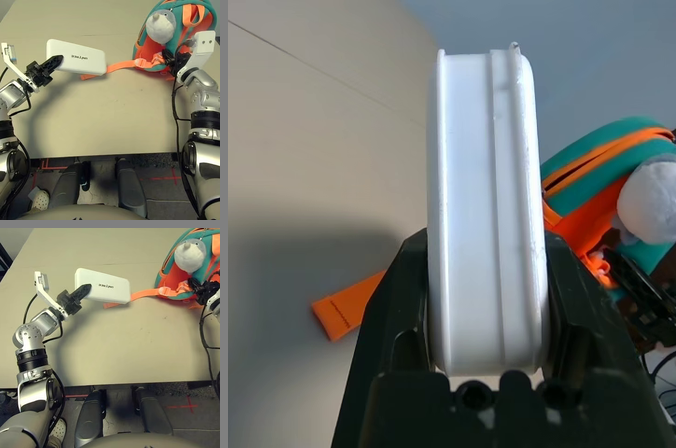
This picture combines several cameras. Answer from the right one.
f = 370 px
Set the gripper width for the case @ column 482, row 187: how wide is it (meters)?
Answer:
I'd put it at 0.028 meters.
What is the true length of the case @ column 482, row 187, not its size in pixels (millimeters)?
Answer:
around 81 millimeters
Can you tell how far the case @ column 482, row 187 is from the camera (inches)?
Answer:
I'd say 3.6 inches.
